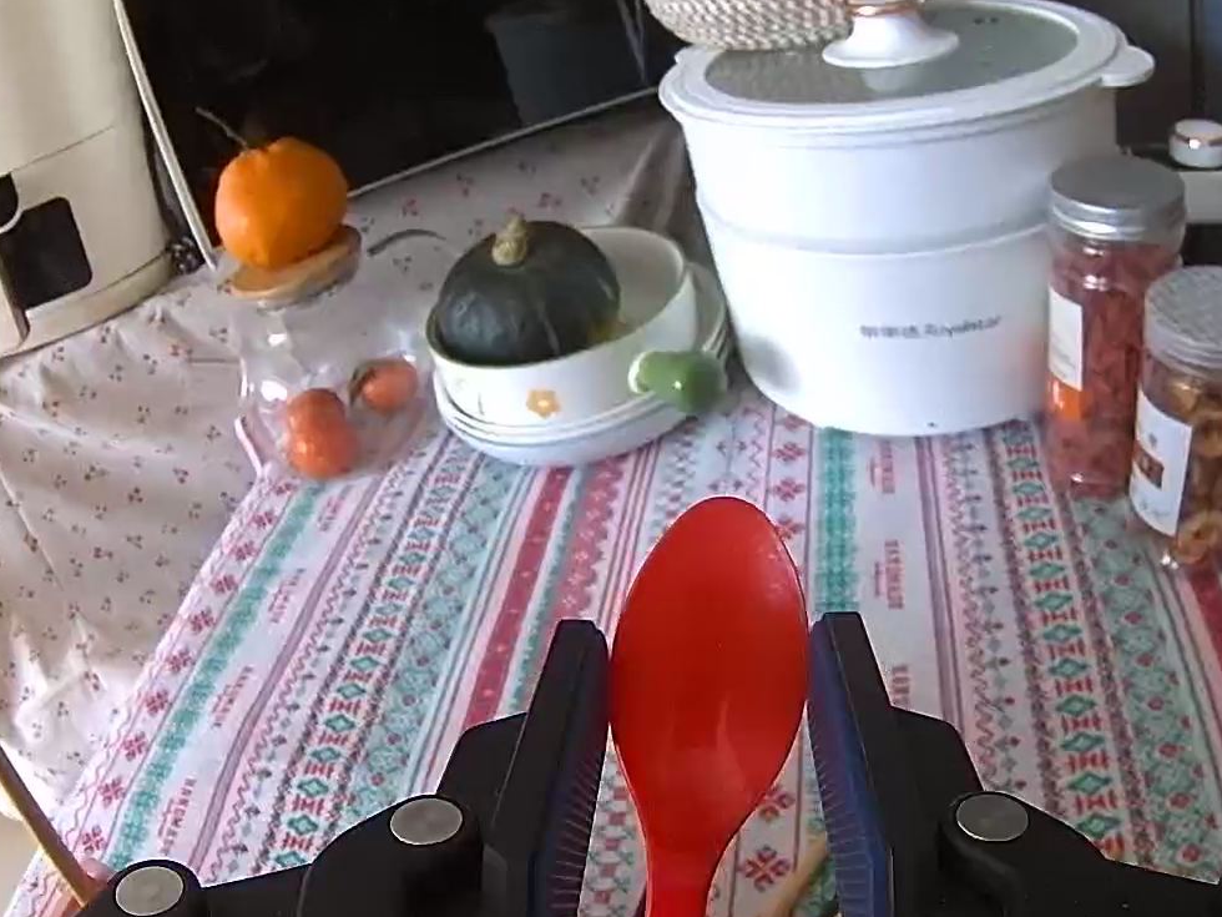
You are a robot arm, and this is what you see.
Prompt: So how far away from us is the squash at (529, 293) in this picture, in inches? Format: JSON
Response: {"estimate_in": 18.7}

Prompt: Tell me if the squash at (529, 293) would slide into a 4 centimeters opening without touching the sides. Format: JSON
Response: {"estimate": false}

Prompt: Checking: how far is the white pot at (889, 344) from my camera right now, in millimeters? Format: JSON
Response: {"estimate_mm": 422}

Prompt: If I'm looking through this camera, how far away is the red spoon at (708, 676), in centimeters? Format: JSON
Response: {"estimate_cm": 11.7}

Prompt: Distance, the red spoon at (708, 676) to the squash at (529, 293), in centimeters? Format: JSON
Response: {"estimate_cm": 38.2}

